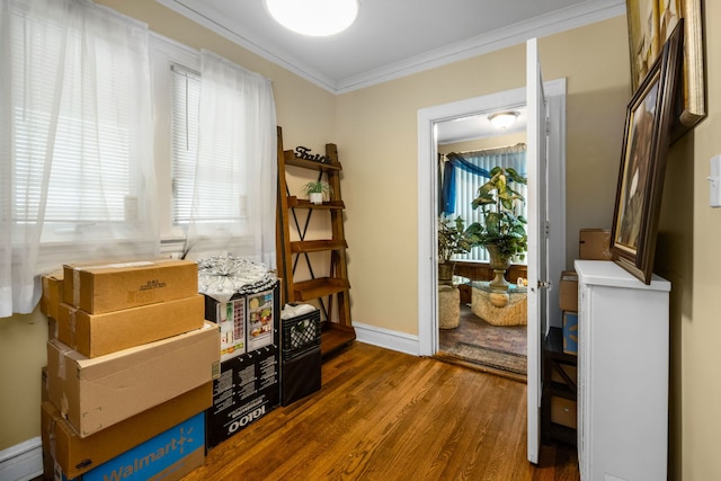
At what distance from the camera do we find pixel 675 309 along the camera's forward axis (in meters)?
1.21

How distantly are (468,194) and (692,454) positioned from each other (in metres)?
4.38

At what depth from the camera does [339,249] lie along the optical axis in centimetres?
315

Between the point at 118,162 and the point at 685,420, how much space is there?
2.69 meters

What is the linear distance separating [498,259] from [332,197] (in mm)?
2332

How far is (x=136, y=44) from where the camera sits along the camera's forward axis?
181 centimetres

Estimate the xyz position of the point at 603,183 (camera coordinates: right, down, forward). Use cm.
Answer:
(156, -37, 210)

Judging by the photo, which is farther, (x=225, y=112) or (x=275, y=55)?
(x=275, y=55)

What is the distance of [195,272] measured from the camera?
1.58 meters

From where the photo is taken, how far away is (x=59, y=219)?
5.15 ft

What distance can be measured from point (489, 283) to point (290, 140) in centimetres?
297

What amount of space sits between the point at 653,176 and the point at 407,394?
73.0 inches

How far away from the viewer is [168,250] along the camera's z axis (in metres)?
2.05

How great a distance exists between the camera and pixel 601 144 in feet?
6.90

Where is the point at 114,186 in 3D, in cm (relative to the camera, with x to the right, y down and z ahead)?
(-131, -29, 174)

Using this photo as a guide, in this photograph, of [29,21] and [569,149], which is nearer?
[29,21]

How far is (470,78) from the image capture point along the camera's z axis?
8.55 feet

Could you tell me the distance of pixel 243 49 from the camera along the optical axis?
2467 millimetres

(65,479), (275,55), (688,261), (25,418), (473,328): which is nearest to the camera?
(688,261)

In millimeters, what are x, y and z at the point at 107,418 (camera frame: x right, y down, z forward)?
(-970, 683, 1252)

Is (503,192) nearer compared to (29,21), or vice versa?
(29,21)

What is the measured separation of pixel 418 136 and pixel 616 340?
2104 millimetres

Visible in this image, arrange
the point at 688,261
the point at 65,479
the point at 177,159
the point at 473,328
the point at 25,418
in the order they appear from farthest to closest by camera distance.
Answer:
the point at 473,328 → the point at 177,159 → the point at 25,418 → the point at 65,479 → the point at 688,261
